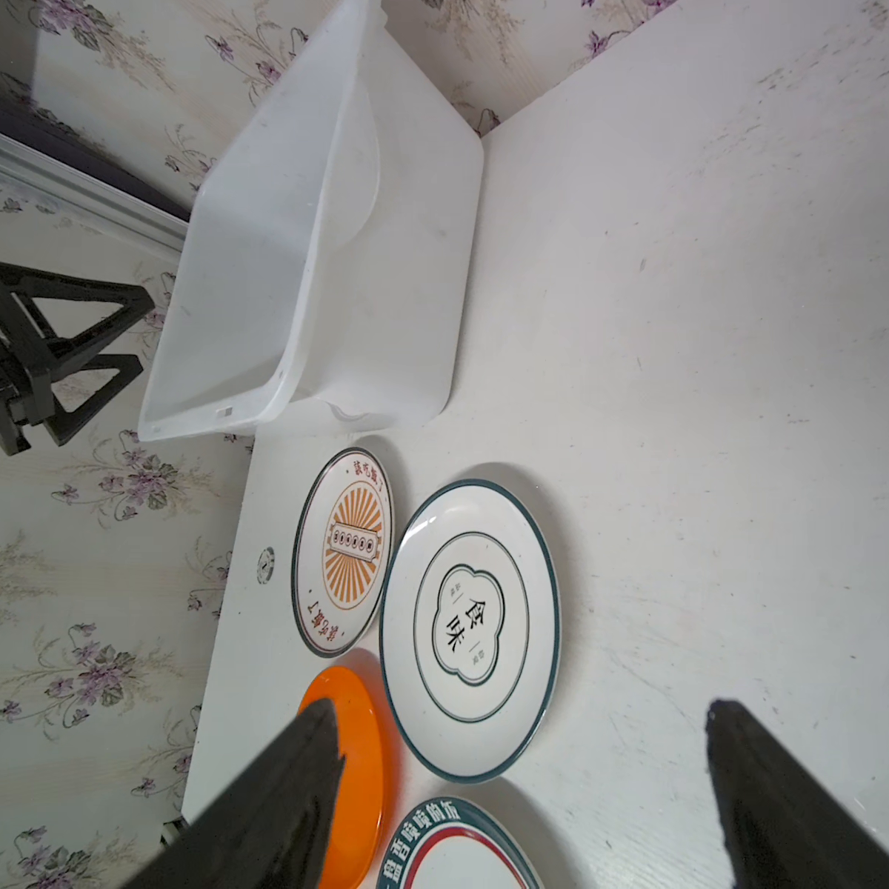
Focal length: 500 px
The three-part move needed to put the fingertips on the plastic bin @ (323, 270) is 4.7in left, 1.4in up and 10.4in forward.
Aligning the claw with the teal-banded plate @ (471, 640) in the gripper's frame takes 1.1in left and 7.3in down.
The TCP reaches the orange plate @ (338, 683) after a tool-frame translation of 5.9in left, 11.0in down and 9.2in forward.
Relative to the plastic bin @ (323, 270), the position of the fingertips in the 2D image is lower.
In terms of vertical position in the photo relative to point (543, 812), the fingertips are further up.
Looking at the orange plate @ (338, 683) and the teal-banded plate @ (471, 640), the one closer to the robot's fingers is the teal-banded plate.
